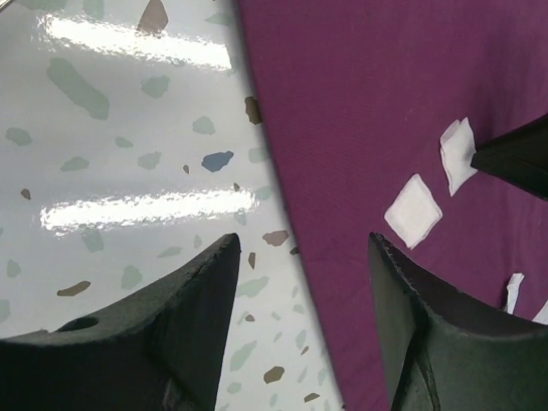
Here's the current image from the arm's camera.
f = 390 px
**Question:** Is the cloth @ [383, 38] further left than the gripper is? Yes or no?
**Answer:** No

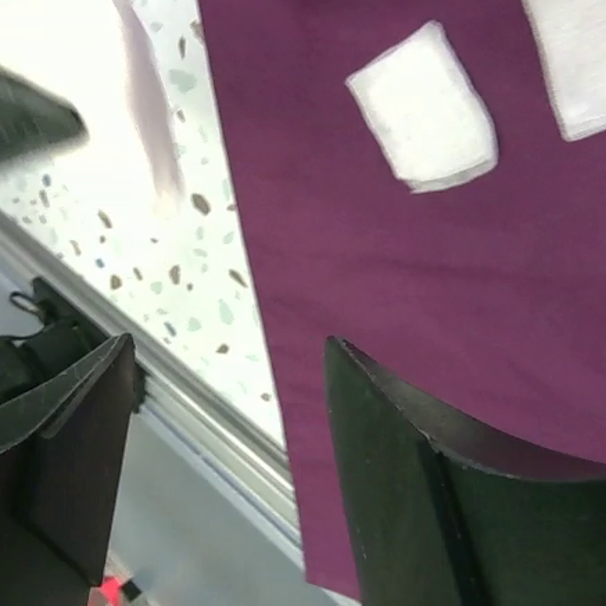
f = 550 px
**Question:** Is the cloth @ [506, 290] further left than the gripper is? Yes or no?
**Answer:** No

